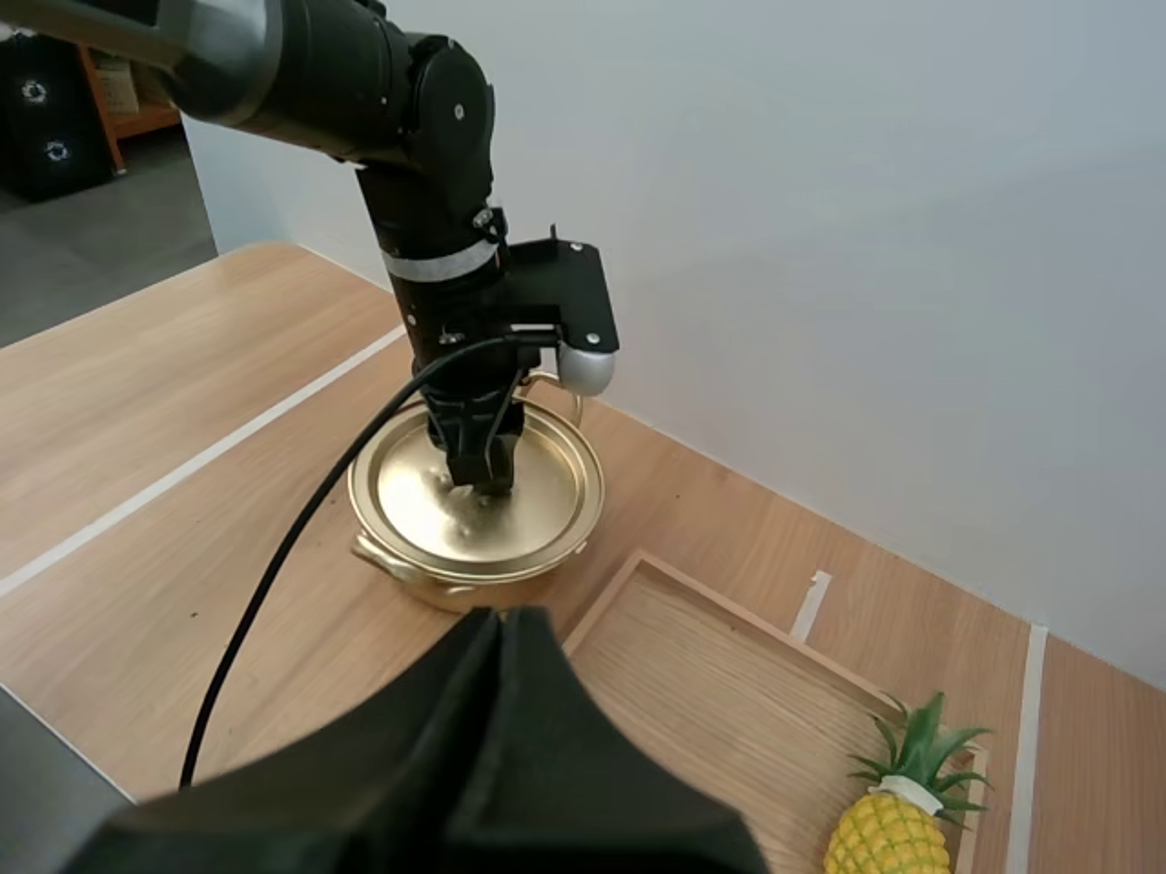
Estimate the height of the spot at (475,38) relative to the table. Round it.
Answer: 0.27 m
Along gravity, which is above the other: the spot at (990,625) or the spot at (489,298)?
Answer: the spot at (489,298)
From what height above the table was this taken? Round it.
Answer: 0.42 m
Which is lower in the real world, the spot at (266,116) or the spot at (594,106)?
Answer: the spot at (594,106)
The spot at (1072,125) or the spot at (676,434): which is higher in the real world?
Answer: the spot at (1072,125)
